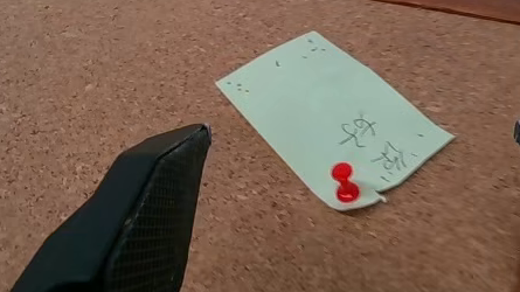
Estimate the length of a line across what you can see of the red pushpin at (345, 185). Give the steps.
True size ≈ 1.4 cm
Opposite edges: (338, 164), (351, 202)
Apparent size = √((351 - 338)² + (202 - 164)²) = 40 px
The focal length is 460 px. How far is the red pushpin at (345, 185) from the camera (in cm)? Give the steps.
Distance from the camera = focal length × true size / apparent size = 460 × 1.4 / 40 = 16.1 cm
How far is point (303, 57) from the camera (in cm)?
19.7
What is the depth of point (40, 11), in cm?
24.0
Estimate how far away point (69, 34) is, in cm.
22.3
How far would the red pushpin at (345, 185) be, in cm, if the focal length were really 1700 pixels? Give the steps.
Distance from the camera = focal length × true size / apparent size = 1700 × 1.4 / 40 = 59.5 cm
